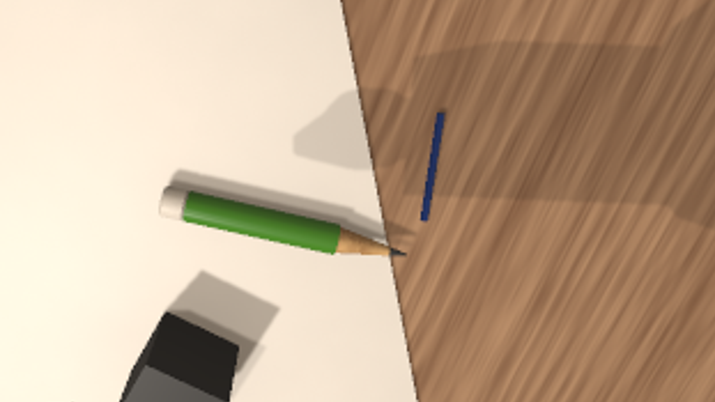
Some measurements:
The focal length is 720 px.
### For this image, is the camera closer to the point at 486,361 or not, when compared with the block located at 178,389?
no

### Find the distance between the marker located at 267,223 and the camera. I need it in inches.
10.3 inches from the camera.

### please estimate depth for the point at 42,51
I need it in inches.
It's 9.5 inches away.

### Give the depth of the point at 541,148 relative to the camera. I need it in inches.
About 10.5 inches from the camera.

### Taking 5 inches as the threshold, is the point at 364,240 beyond it from the camera?
yes

### i need the depth for the point at 270,380
I need it in inches.
Its depth is about 12.0 inches.

### From the viewpoint of this shot, is the point at 313,331 under 6 inches away?
no

